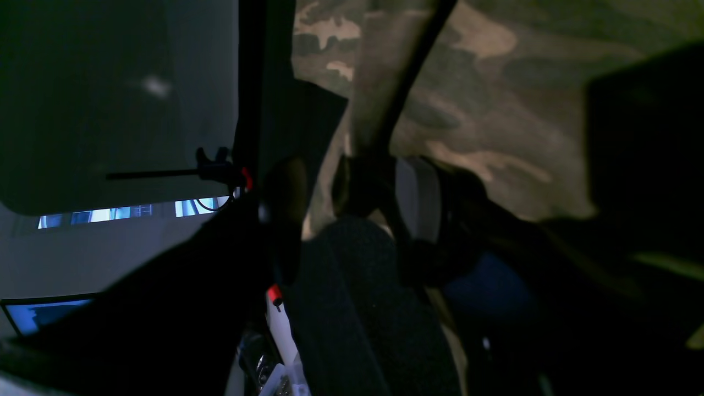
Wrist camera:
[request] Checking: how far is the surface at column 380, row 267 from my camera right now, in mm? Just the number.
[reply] 179
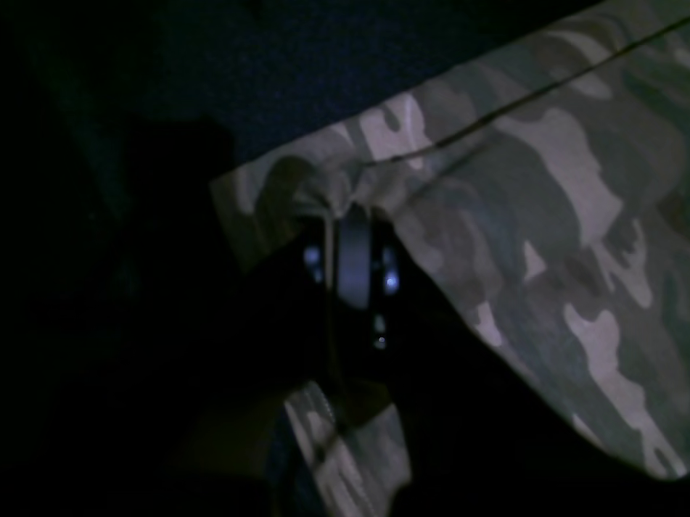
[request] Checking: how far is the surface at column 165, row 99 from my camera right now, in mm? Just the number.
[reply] 166
